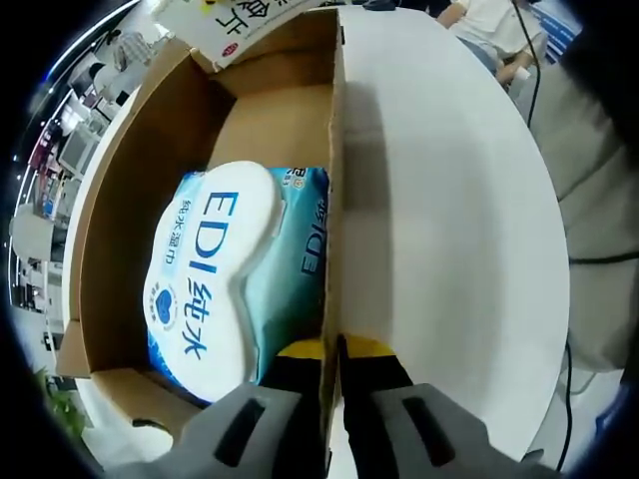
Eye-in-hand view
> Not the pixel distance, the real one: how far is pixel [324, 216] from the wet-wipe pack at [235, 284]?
Around 2.1 inches, point to point.
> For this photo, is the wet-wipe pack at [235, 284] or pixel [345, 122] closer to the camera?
I'd say the wet-wipe pack at [235, 284].
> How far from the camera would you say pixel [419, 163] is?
Roughly 5.7 inches from the viewpoint.
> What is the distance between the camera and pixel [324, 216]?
I'd say 4.1 inches.
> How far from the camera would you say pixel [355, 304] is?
Close to 4.9 inches.
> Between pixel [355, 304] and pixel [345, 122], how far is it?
The distance is about 5.8 inches.
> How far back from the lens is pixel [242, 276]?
Approximately 3.0 inches.
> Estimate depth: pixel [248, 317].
Close to 2.9 inches.
